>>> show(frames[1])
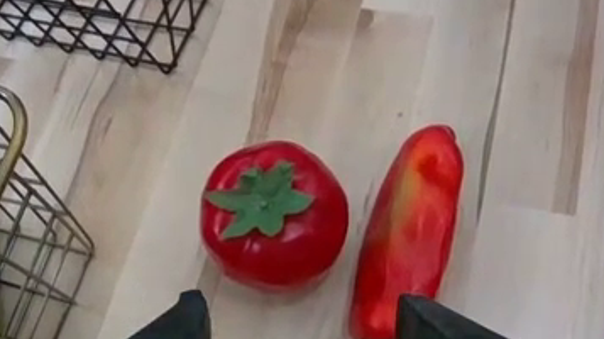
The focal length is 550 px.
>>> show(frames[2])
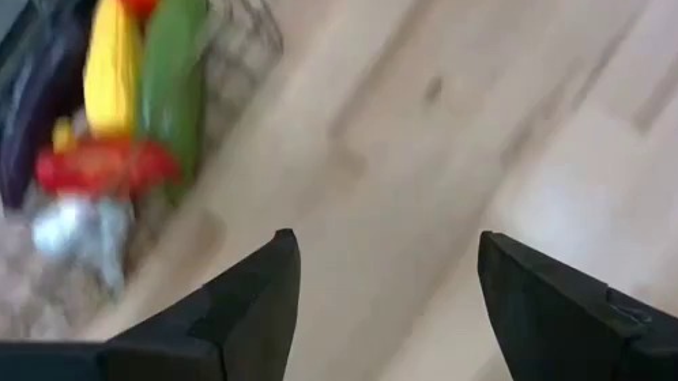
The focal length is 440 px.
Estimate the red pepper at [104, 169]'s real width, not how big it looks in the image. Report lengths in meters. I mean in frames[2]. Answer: 0.039m.
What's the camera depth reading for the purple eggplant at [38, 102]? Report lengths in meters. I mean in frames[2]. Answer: 0.319m.
